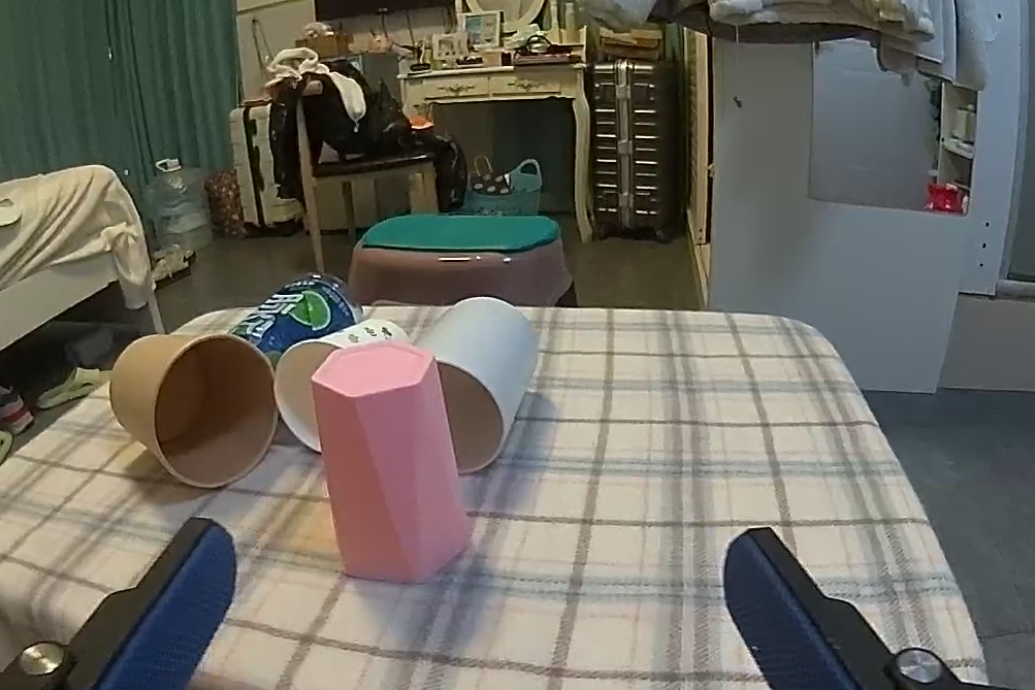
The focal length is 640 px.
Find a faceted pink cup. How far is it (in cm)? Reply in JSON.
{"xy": [382, 422], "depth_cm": 24.5}
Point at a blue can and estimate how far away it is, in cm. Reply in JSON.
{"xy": [314, 305], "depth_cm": 43.0}
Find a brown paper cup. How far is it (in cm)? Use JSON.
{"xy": [199, 398], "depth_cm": 40.5}
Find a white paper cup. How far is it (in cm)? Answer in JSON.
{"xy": [485, 348], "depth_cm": 34.3}
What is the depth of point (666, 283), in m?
2.04
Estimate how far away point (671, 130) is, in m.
2.23
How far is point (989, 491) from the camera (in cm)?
92.4
